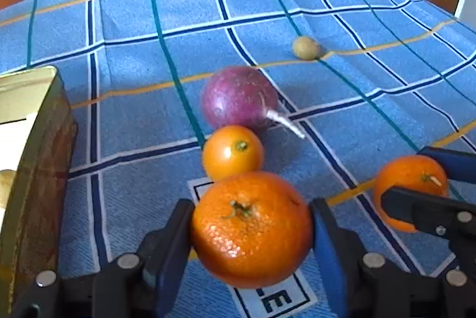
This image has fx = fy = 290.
- the dimpled mandarin_width: 1.8 in
- the dimpled mandarin or the gold tin in front: the dimpled mandarin
- more distant of the blue checked tablecloth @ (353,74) / the orange: the blue checked tablecloth
